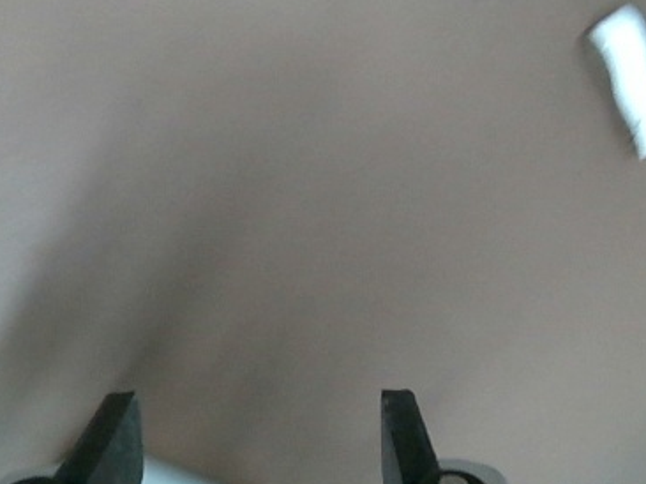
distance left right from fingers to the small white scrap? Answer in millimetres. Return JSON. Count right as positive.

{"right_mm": 173}

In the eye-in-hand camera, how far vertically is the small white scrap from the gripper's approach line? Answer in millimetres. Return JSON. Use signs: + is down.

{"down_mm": -83}

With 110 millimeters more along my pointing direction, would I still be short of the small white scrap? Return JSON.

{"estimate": true}

